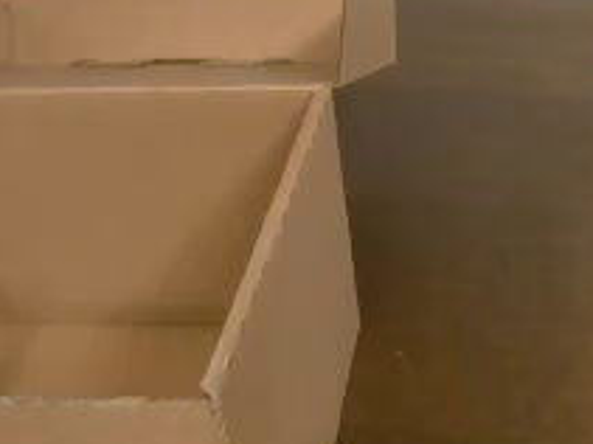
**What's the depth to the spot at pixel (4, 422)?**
7.7 in.

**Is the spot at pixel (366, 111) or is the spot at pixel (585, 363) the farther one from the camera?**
The spot at pixel (366, 111).

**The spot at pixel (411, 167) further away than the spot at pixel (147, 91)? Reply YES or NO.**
YES.

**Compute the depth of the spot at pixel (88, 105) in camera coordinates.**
12.0 in.

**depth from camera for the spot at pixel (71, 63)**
17.6 in.

